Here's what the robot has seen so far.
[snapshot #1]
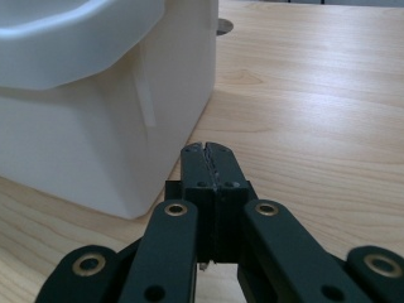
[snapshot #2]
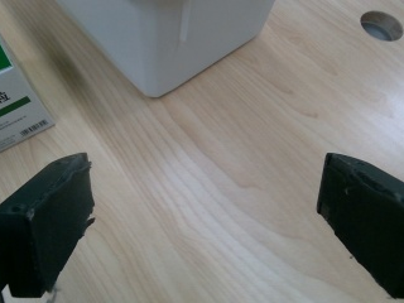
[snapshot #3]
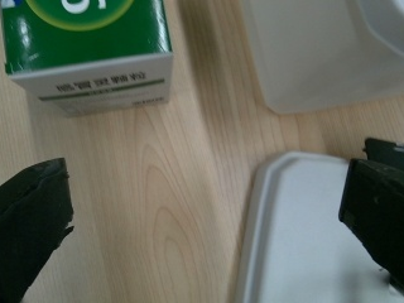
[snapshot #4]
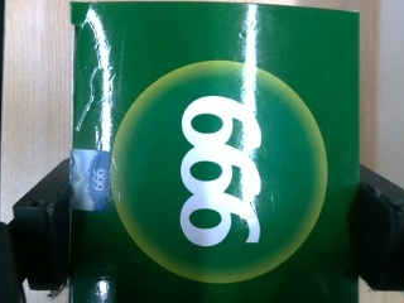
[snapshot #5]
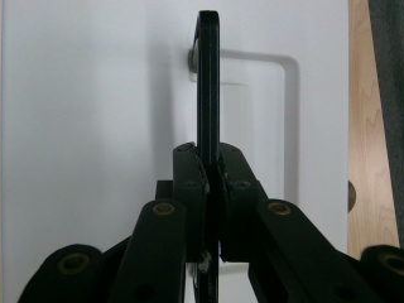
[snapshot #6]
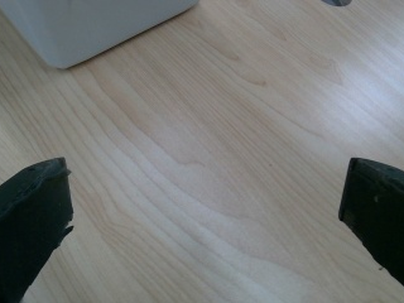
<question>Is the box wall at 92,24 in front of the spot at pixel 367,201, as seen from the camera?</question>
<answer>Nope</answer>
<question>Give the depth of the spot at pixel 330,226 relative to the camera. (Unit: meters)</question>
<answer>About 0.206 meters</answer>
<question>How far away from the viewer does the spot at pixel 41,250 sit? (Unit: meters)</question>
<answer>About 0.069 meters</answer>
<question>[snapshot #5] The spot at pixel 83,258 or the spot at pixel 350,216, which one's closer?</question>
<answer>The spot at pixel 83,258</answer>
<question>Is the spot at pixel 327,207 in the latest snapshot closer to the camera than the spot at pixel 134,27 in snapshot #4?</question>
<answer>Nope</answer>
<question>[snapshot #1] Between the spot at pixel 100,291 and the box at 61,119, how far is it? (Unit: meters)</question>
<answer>About 0.086 meters</answer>
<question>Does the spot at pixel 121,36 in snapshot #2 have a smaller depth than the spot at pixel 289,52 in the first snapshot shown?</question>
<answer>Yep</answer>
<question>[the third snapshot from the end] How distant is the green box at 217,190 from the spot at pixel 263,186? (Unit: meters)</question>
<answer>About 0.012 meters</answer>
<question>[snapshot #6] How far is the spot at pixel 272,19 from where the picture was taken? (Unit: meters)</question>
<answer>About 0.278 meters</answer>
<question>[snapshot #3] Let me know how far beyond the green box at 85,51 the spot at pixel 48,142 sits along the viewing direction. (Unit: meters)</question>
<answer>About 0.063 meters</answer>
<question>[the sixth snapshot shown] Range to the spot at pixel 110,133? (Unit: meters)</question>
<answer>About 0.197 meters</answer>
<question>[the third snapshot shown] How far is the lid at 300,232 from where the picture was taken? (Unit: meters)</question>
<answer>About 0.175 meters</answer>
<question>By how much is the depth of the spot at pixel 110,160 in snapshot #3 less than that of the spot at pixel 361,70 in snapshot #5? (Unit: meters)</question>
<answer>0.191 meters</answer>
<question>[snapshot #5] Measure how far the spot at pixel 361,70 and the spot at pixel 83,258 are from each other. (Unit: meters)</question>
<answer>About 0.422 meters</answer>
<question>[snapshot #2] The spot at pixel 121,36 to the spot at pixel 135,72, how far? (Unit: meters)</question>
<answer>About 0.030 meters</answer>
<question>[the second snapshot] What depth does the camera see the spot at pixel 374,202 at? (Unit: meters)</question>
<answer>About 0.074 meters</answer>
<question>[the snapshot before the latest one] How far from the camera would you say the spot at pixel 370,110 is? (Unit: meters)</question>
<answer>About 0.383 meters</answer>
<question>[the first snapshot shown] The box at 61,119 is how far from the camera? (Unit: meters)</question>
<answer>About 0.113 meters</answer>
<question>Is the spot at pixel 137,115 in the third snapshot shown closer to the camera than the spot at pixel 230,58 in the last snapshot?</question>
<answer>Yep</answer>
